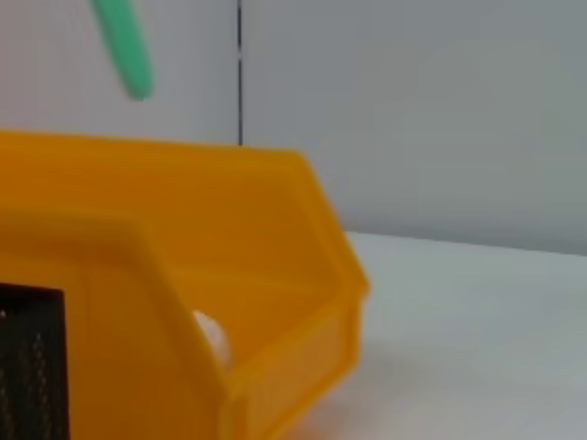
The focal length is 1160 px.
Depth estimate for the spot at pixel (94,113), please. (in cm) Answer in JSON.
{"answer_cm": 76.1}
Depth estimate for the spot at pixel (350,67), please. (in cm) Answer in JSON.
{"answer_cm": 88.3}
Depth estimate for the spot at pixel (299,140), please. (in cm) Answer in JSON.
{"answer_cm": 91.3}
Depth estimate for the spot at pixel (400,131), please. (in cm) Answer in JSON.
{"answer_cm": 87.7}
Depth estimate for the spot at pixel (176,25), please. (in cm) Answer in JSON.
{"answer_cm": 83.8}
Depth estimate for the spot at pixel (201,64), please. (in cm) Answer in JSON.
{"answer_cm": 87.5}
